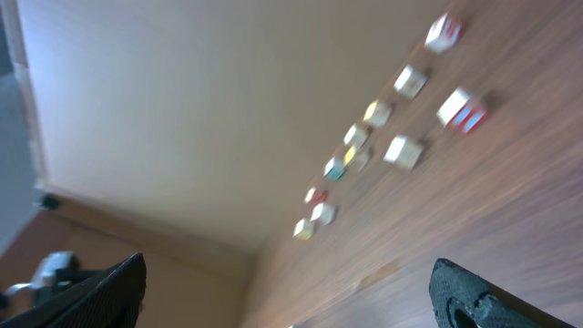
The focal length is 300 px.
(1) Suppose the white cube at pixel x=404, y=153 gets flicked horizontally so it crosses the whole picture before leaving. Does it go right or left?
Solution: Left
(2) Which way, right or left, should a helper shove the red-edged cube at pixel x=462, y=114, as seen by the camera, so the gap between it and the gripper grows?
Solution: Right
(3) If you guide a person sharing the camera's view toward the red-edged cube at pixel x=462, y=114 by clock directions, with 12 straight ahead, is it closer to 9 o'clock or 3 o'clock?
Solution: 3 o'clock
